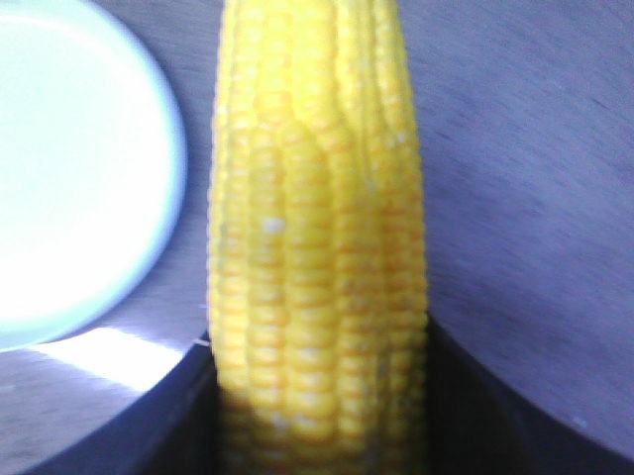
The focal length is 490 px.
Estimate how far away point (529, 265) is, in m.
0.26
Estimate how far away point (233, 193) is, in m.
0.09
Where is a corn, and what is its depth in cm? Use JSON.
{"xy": [318, 286], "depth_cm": 8.3}
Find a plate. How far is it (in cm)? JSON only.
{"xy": [93, 158], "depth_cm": 25.1}
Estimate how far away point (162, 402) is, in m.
0.08
